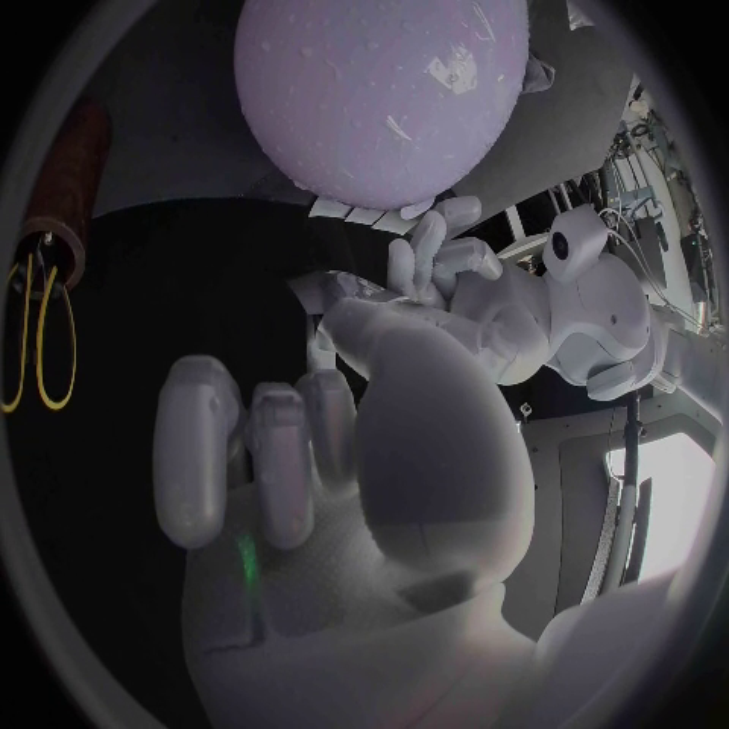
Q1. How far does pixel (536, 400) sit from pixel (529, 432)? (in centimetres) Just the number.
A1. 35.2

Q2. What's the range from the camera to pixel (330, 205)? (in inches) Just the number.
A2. 12.1

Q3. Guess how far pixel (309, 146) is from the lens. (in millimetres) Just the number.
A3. 71

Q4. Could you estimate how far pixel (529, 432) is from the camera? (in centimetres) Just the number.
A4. 206.5

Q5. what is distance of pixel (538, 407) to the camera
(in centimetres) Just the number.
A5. 206.4

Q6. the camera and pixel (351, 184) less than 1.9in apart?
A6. no

